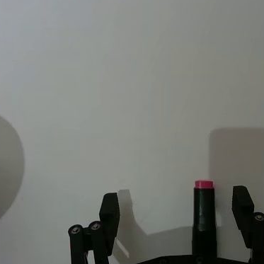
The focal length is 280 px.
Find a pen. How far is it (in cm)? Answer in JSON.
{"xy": [204, 218], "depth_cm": 18.3}
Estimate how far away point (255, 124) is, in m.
0.220
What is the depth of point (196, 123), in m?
0.220
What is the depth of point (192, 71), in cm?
23.2
